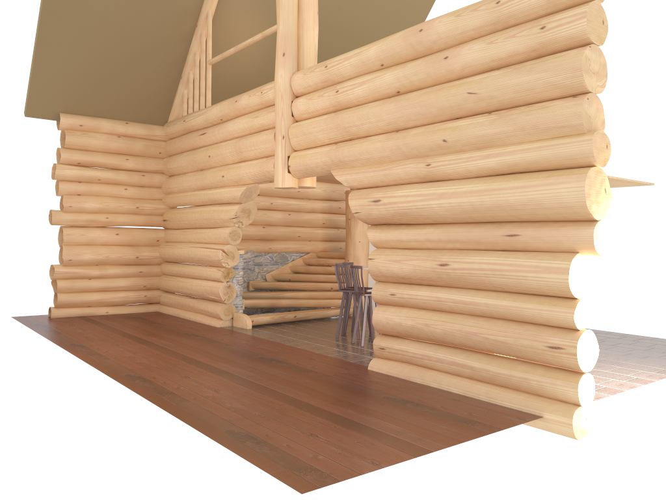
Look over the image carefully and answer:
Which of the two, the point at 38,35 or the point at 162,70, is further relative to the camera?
the point at 162,70

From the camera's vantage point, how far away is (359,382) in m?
7.02

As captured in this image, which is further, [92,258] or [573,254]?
[92,258]

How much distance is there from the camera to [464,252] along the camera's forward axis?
6699 millimetres

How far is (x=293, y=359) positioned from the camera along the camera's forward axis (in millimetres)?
8324

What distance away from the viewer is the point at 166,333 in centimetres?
1048

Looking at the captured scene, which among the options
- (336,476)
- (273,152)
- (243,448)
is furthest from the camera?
(273,152)

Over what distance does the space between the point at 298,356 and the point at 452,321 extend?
2752 millimetres

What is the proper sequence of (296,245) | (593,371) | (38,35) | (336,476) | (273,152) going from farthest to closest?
(296,245), (38,35), (273,152), (593,371), (336,476)

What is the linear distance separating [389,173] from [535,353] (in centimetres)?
300

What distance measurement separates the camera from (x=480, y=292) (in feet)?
21.3

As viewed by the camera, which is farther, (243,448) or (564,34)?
(564,34)

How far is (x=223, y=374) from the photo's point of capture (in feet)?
24.2

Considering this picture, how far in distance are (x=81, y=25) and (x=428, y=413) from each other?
33.2ft

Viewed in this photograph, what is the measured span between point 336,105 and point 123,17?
5.79 meters

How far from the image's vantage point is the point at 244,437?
5015mm

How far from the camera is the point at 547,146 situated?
5833 millimetres

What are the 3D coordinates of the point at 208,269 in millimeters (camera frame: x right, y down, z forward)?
(-2548, 393, 11800)

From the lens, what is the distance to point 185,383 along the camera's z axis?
270 inches

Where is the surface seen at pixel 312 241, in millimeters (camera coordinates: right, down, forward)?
(-505, -216, 14216)

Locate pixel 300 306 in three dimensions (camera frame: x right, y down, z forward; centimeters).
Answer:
(-72, 125, 1264)

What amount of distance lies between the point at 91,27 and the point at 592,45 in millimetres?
9684

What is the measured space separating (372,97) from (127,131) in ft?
23.9
